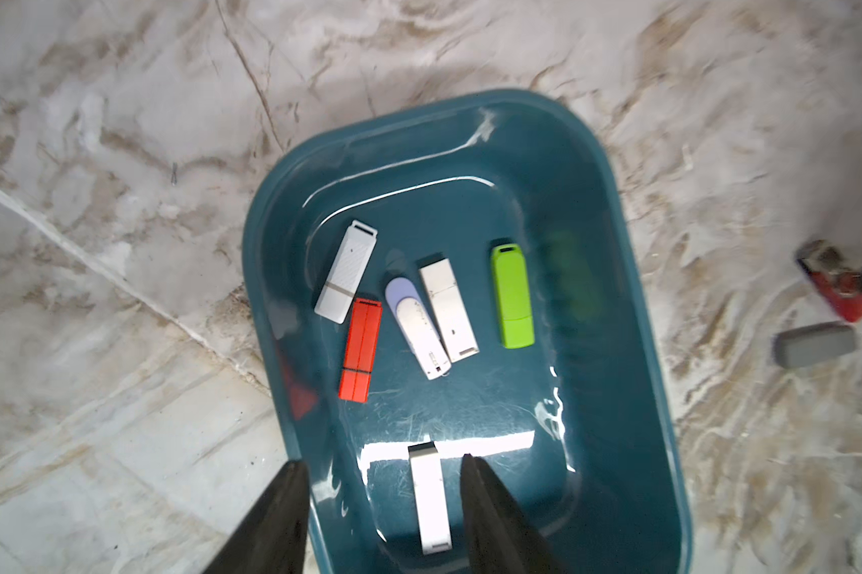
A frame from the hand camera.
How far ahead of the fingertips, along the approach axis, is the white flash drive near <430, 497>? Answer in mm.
That'd be 63mm.

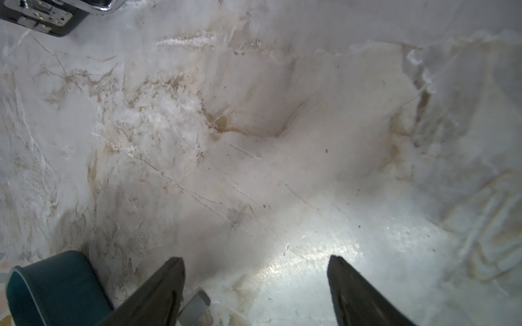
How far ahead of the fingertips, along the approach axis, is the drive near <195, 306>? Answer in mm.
That'd be 50mm.

